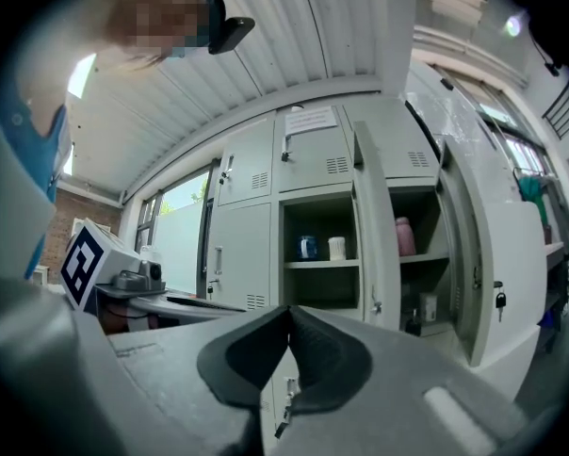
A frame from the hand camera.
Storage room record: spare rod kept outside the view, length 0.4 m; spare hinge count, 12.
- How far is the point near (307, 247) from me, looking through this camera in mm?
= 478
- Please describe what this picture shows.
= A wide-angle view past a dark two-jawed gripper shows a bank of pale grey metal lockers, some of them open with a few small items on their shelves.
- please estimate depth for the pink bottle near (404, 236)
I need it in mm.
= 387
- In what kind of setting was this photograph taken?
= It was taken indoors, in a room with large windows and a ribbed white ceiling.
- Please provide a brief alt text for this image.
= Gripper-mounted camera view of partly open grey lockers.
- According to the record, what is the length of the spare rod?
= 0.4 m
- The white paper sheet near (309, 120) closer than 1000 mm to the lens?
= Yes
